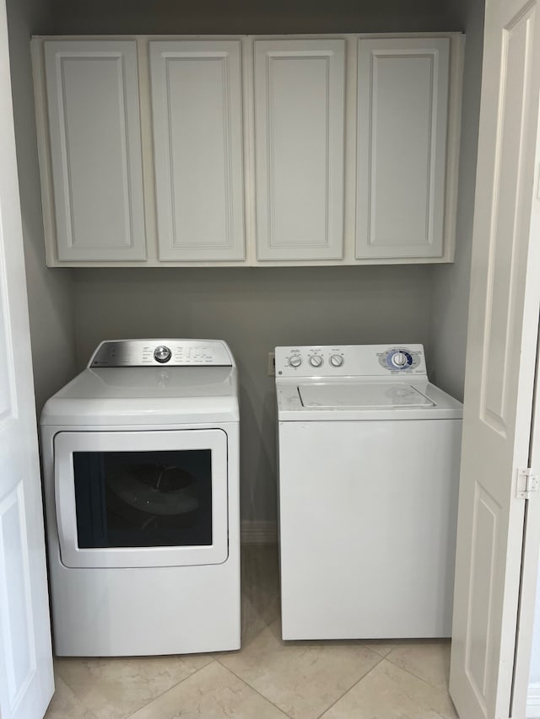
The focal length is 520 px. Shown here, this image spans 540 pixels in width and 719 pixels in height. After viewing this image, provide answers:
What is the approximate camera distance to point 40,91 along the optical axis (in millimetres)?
1952

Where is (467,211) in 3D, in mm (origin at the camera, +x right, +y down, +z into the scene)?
(740, -556, 1946)

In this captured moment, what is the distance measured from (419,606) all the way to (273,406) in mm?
1073

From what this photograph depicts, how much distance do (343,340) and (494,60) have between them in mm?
1387

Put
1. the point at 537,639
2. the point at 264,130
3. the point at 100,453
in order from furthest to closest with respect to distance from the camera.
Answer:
1. the point at 264,130
2. the point at 100,453
3. the point at 537,639

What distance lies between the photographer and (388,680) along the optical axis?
1.77m

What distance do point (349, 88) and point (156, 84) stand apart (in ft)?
2.41

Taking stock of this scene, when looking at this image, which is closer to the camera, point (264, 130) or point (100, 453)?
point (100, 453)

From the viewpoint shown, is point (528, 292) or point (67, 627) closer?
point (528, 292)

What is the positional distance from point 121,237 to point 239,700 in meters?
1.71

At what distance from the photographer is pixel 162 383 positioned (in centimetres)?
194

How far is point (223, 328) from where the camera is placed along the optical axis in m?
2.49

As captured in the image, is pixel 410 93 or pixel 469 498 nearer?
pixel 469 498

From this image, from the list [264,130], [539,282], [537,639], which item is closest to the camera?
[539,282]

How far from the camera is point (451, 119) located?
6.55 feet

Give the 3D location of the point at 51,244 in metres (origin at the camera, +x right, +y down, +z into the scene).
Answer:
(-0.87, -0.45, 2.06)

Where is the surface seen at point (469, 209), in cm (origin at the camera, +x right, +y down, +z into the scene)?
(74, -56, 193)

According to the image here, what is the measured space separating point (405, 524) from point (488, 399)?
2.18 feet

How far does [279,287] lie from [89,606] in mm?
1525

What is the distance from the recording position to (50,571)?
5.91ft

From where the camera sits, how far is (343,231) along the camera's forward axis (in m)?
2.11

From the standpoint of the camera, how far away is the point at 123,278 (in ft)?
8.02

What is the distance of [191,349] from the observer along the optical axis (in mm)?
2238
